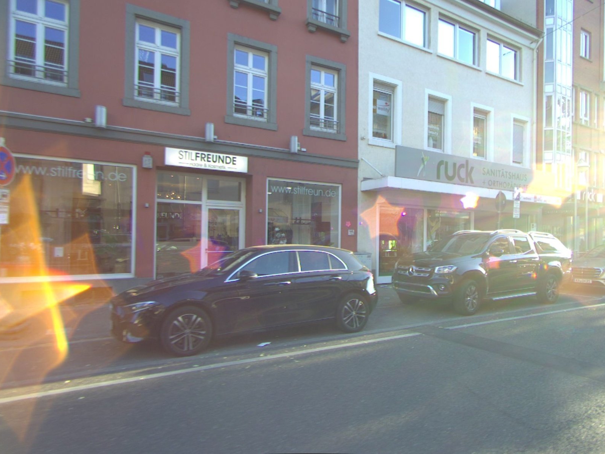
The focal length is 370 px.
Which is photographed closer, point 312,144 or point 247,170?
point 247,170

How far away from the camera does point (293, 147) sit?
10285 mm

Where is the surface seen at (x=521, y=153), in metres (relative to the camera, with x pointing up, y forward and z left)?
(3.06, 15.89, -9.51)

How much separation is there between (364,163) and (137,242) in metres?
6.91

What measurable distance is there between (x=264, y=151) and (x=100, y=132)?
385 centimetres

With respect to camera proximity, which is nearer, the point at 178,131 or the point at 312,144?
the point at 178,131

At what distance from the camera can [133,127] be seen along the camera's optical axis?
28.0 feet

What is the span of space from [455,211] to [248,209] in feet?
27.4

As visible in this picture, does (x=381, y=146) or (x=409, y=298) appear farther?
(x=381, y=146)

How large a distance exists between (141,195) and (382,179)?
6.32 metres

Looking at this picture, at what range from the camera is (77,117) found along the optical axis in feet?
26.8

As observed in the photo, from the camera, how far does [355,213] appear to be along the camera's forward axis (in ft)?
37.9

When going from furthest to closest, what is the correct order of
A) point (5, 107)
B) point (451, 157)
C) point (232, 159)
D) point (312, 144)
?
point (451, 157) > point (312, 144) > point (232, 159) > point (5, 107)

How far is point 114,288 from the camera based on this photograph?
8433mm

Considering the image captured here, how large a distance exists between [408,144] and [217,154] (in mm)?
5530

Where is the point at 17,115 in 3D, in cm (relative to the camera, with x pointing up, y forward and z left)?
(214, 762, 568)

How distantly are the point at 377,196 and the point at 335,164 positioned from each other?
1.71m

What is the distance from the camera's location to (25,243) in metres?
8.02

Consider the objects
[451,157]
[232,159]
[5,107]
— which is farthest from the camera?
[451,157]

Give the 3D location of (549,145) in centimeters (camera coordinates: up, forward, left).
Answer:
(345, 1602, -1083)

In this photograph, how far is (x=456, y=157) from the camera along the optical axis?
39.1 feet

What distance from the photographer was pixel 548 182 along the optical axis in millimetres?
14560

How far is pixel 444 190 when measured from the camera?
1230 cm
